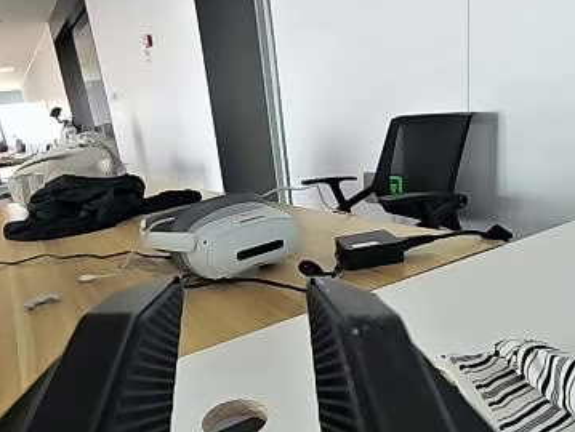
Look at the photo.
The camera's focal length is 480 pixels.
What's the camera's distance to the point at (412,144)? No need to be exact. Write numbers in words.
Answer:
one hundred sixty-eight centimetres
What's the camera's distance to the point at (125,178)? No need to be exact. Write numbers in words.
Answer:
one hundred thirty-two centimetres
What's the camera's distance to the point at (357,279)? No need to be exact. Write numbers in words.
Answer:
sixty centimetres
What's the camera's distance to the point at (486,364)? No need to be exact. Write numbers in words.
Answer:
thirty-seven centimetres
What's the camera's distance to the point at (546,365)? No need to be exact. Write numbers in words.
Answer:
thirty-five centimetres
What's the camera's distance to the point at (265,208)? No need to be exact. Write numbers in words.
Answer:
sixty-seven centimetres
